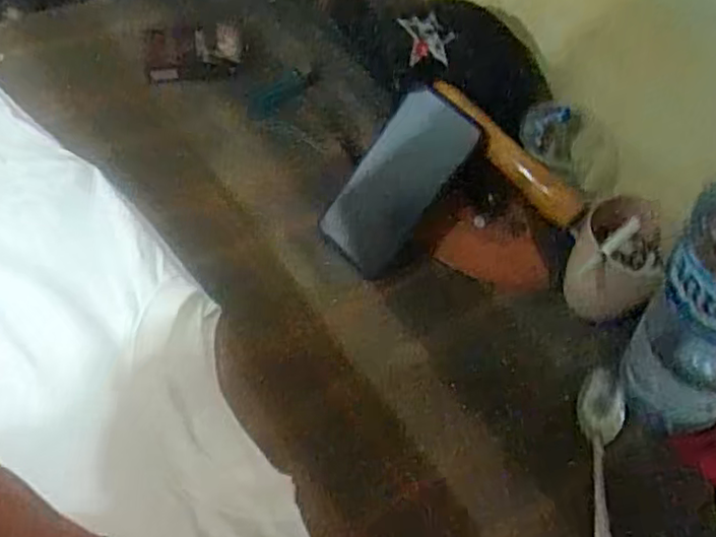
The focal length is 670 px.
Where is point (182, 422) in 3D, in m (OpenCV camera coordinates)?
(-0.133, 0.117, 0.509)

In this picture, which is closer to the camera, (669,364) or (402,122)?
(669,364)

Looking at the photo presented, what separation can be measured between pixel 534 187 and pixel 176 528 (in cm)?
39.4

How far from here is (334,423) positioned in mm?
559

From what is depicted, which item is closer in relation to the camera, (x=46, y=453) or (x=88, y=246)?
(x=46, y=453)

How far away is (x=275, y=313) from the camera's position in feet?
1.99

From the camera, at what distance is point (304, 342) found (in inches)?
23.43

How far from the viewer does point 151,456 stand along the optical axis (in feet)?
1.63

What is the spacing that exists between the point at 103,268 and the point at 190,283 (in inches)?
2.95

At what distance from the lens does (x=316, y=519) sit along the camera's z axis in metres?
0.52

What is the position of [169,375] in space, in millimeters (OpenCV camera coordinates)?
(-147, 83, 521)

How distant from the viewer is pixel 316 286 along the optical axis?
61.6 cm

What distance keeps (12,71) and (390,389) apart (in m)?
0.52

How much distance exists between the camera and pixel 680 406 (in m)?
0.54

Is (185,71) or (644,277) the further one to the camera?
(185,71)

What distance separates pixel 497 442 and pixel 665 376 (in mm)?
144

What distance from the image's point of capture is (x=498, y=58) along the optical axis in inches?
22.24

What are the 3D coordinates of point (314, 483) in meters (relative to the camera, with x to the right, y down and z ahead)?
(-0.035, 0.170, 0.531)

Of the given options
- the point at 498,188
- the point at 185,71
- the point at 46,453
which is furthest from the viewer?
the point at 185,71

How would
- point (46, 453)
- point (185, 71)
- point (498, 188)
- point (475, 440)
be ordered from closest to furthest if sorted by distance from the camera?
point (46, 453) → point (475, 440) → point (498, 188) → point (185, 71)

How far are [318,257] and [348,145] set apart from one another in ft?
0.40

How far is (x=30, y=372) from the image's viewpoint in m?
0.54

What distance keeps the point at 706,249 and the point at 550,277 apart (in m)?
0.22
